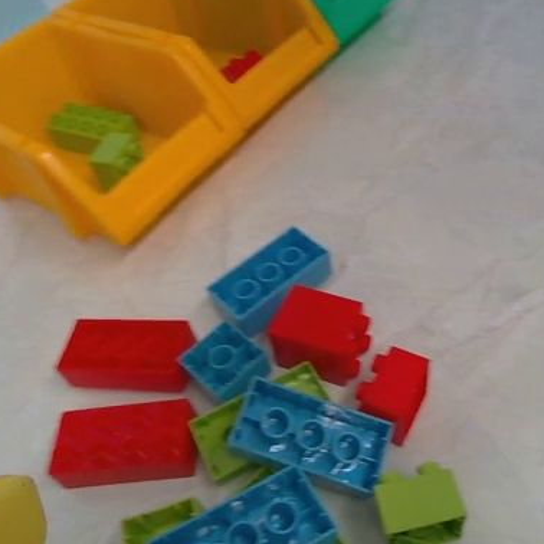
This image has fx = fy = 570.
As the camera sees it, on which side, left or right, is the long blue brick at 285,426 free to be touched without a sideways swipe also catching the red lego at 131,442?
right
Would the red lego at 131,442 mostly fit inside a crop of the image's left half?
yes
